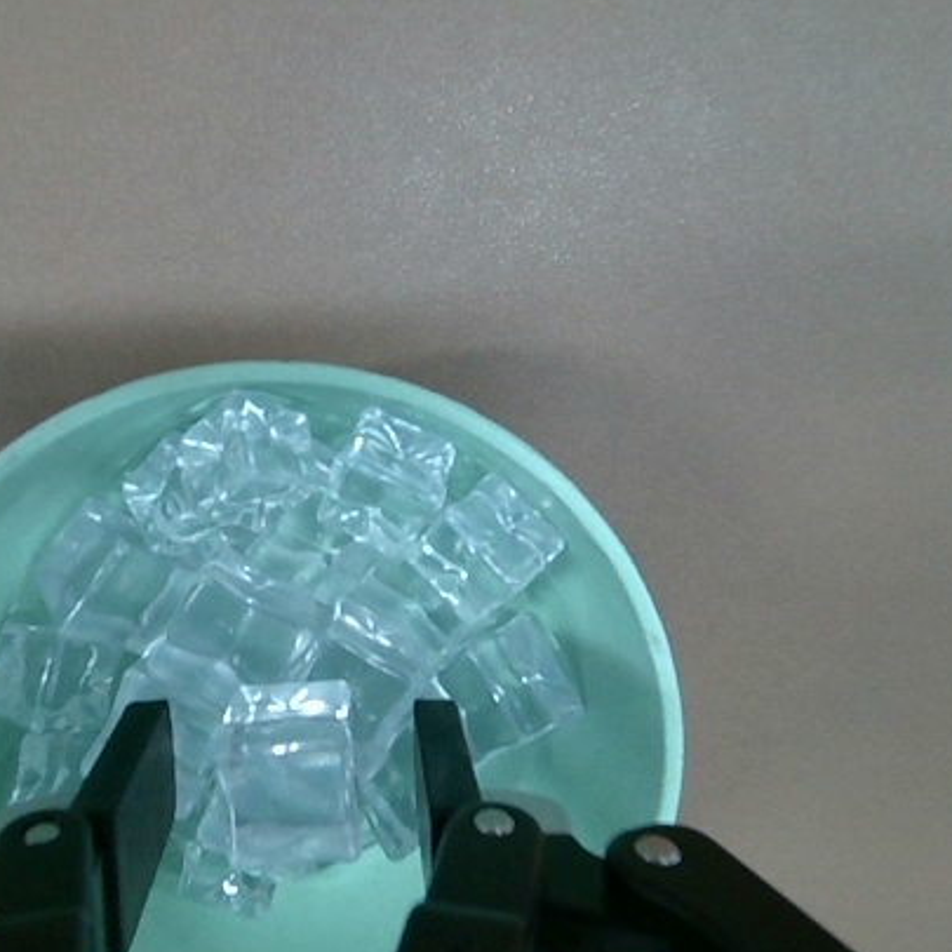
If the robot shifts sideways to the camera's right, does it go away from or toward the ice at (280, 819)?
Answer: away from
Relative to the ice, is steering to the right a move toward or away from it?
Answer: away from
